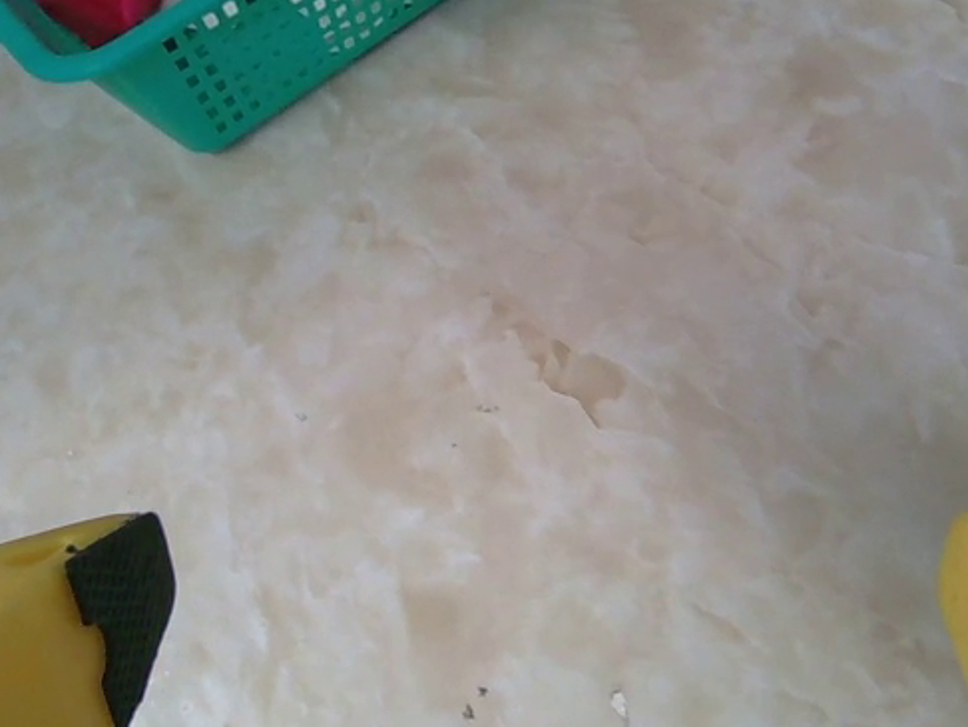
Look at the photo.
fingertip-to-basket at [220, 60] lateral offset - left: 16cm
